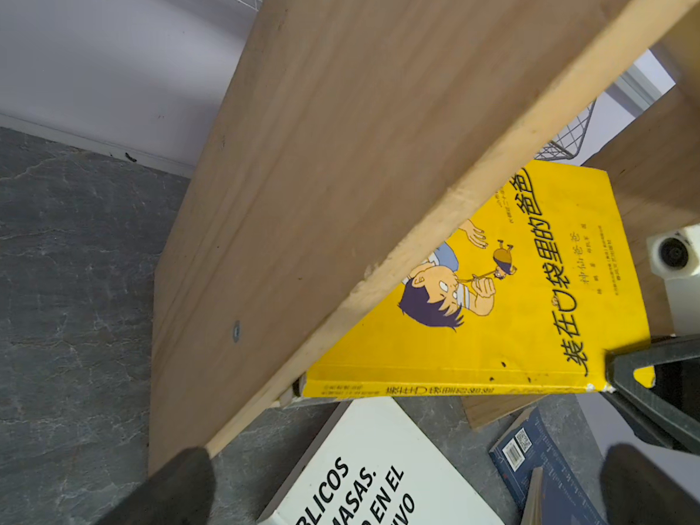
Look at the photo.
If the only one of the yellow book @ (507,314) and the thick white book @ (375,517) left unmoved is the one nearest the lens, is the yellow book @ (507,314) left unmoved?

Yes.

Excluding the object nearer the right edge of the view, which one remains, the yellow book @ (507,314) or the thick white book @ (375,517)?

The thick white book.

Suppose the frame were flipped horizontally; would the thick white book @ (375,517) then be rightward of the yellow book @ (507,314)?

Yes.

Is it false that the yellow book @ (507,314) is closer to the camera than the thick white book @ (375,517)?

No.

